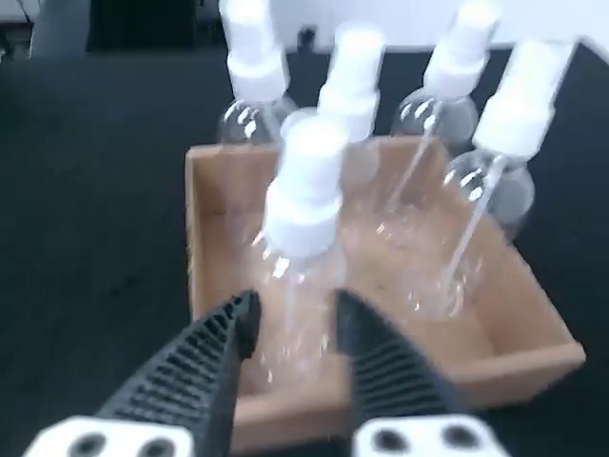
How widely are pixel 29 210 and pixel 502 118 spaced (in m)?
0.268

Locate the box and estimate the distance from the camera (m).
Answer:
(514, 369), 0.174 m

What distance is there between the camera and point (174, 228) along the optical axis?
0.870 feet

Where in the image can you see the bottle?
(307, 182)

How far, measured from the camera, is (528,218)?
0.941 ft

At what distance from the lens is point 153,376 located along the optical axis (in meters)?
0.092

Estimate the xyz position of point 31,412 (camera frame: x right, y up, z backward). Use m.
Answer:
(-0.122, -0.086, -0.197)

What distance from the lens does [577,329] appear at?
0.235 meters

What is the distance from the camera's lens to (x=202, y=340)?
10.3 cm

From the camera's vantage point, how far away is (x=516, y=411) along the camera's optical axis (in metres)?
0.205

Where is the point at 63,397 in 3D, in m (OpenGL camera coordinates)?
(-0.110, -0.081, -0.202)

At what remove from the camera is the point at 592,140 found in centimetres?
34.0

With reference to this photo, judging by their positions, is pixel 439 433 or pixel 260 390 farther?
pixel 260 390

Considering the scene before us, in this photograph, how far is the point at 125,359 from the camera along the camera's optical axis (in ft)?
0.703

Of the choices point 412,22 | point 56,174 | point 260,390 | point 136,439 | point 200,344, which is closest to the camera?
point 136,439

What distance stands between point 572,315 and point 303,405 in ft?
0.567

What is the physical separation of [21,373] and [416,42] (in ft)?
2.633

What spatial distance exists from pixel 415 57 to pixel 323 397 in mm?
347
